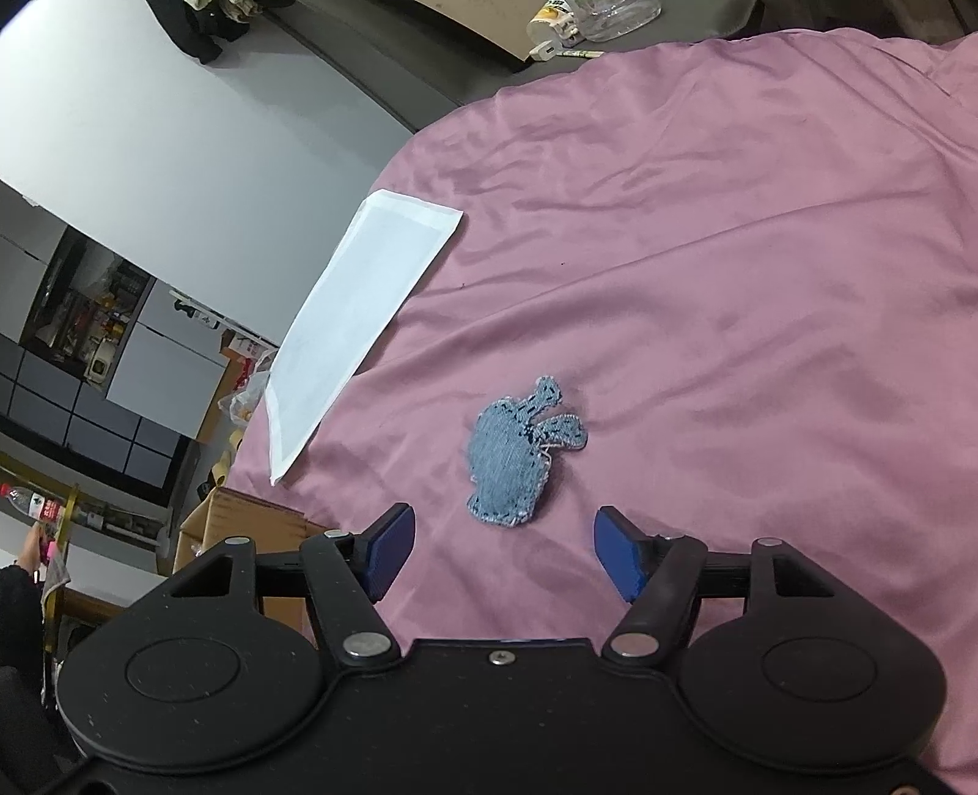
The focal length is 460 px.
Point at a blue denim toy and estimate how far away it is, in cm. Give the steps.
Location: (507, 448)
Edge pixels: (470, 512), (560, 392)
Size in the image = √((560 - 470)² + (512 - 392)²) = 150 px
Actual size ≈ 7.3 cm
Distance from the camera = focal length × actual size / size in the image = 460 × 7.3 / 150 = 22.4 cm
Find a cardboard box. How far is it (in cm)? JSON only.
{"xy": [276, 528], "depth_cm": 28.0}
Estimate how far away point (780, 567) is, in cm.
7.7
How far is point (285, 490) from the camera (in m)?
0.395
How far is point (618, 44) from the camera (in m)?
0.401
